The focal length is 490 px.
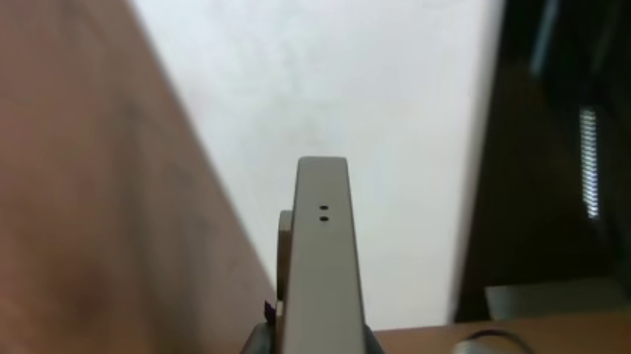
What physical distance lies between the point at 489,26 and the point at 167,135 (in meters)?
0.374

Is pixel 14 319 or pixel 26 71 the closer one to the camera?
pixel 14 319

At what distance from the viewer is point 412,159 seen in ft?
2.283

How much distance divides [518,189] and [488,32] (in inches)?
28.51

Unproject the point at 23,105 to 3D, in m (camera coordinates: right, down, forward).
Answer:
(-0.193, -0.047, 0.328)

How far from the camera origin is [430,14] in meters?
0.512

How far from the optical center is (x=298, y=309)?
7.9cm

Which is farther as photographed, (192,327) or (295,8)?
(192,327)

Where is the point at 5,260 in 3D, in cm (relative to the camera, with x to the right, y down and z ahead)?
(-18.8, 5.1, 30.1)

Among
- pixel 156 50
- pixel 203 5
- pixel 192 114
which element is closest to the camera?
pixel 203 5

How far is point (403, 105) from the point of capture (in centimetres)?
61.4

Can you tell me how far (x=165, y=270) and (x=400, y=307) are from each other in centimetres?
69.8

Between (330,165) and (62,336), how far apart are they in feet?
1.014

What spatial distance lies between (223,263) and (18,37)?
442mm

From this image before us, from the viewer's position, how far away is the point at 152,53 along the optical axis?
53.0 cm

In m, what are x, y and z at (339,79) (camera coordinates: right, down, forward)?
(0.029, -0.115, 0.581)

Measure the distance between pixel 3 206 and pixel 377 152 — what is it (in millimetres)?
473

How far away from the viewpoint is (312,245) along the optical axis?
0.094 meters

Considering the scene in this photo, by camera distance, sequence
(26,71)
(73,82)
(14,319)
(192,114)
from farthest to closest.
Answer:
(192,114) → (73,82) → (26,71) → (14,319)

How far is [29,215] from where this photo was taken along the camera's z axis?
0.325 m

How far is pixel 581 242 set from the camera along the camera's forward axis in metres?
1.258

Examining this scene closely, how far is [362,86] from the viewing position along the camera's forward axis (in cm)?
59.1

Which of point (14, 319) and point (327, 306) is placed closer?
point (327, 306)
